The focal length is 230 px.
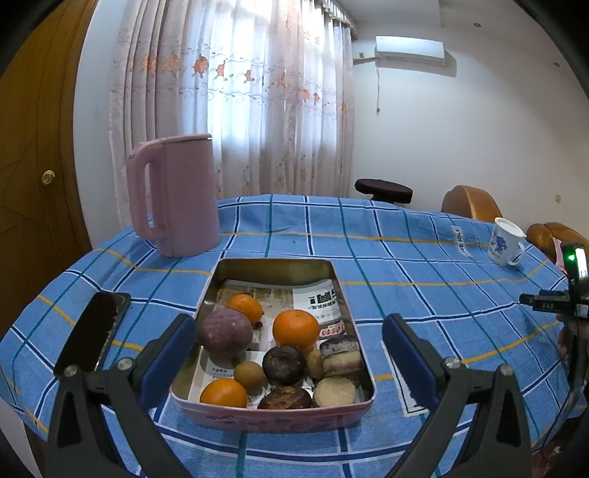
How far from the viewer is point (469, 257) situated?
0.41 m

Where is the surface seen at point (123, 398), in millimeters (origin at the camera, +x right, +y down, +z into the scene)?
(-49, 44, 43)

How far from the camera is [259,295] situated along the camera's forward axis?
0.29 meters

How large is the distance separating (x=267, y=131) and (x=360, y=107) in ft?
5.17

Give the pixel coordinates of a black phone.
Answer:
(92, 331)

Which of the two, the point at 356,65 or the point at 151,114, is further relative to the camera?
the point at 356,65

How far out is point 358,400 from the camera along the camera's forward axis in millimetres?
139

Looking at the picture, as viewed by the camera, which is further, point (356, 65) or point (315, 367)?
point (356, 65)

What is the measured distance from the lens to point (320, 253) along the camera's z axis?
0.40m

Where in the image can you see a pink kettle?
(177, 195)

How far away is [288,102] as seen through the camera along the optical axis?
1313 millimetres

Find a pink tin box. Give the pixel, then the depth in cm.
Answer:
(272, 419), 12.1 cm

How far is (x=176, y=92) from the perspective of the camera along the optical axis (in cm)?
72.6

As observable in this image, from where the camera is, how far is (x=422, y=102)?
1761 millimetres

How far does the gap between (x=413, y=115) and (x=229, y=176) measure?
2.16 metres

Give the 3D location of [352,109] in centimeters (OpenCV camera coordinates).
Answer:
(72.8, -160.3, 209.6)

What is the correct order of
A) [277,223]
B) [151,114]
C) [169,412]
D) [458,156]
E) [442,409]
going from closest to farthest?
1. [442,409]
2. [169,412]
3. [277,223]
4. [151,114]
5. [458,156]

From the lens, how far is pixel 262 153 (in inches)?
54.52

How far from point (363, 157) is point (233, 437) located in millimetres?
2767

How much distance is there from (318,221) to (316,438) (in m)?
0.41

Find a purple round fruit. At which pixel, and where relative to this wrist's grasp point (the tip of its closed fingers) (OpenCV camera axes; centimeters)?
(225, 331), offset (-5.4, 3.5, 5.1)
